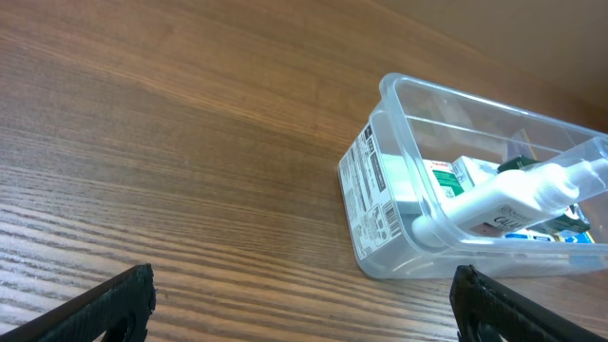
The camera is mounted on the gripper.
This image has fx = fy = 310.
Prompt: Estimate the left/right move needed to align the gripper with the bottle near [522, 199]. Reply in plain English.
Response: Should be 137 mm to the right.

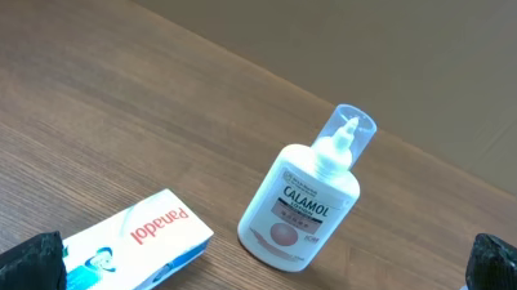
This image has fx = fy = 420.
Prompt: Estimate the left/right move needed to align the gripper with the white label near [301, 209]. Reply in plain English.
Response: Should be 22 mm to the right.

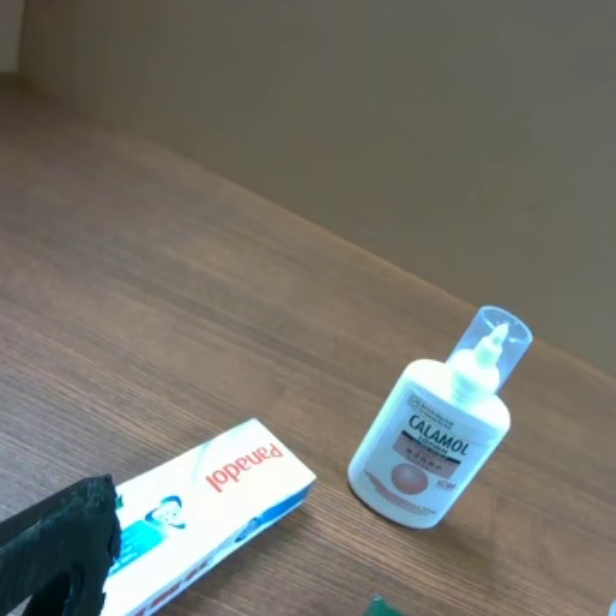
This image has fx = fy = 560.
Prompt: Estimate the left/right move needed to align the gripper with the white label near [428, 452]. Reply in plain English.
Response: Should be 21 mm to the right.

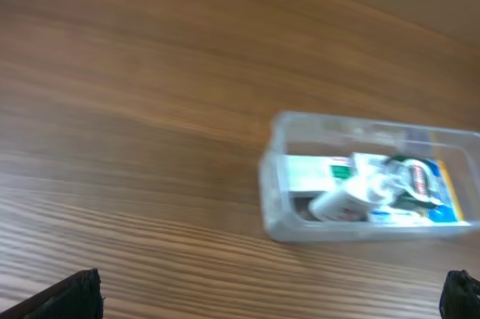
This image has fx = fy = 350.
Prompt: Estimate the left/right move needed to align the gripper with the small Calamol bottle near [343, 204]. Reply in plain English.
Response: Should be 76 mm to the right.

